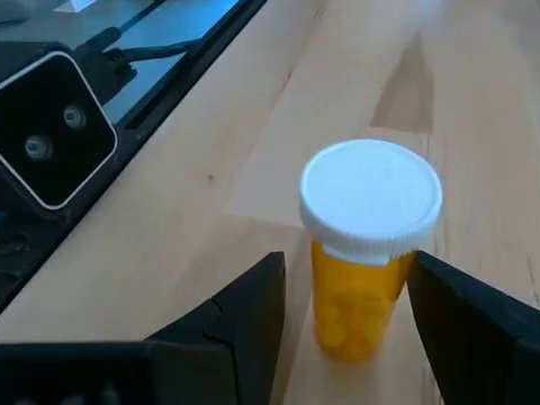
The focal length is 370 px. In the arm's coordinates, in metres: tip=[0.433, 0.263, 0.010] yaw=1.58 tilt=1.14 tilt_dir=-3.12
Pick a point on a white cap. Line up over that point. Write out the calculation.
White cap: pixel (371, 192)
Where the gripper would land: (353, 265)
Gap right in the image ≈ 0.000 m
Gap up in the image ≈ -0.015 m (measured in the arm's xy plane; from this camera angle, the point appears above the landing spot)
Image right, in the arm's axes = (cos(yaw), sin(yaw)) = (cos(1.58), sin(1.58)) = (-0.009, 1.000)
Image up, in the arm's axes = (-sin(yaw), cos(yaw)) = (-1.000, -0.009)
Move = gap right × image right + gap up × image up = 0.000 × (-0.009, 1.000) + (-0.015) × (-1.000, -0.009) = (0.015, 0.000) m
Goal = tip + move = (0.433, 0.263) + (0.015, 0.000) = (0.448, 0.263) m
Distance to move = √(0.015² + 0.000²) = 0.015 m
Lined up before moving (within 0.02 m)? 0.015 < 0.02, so yes
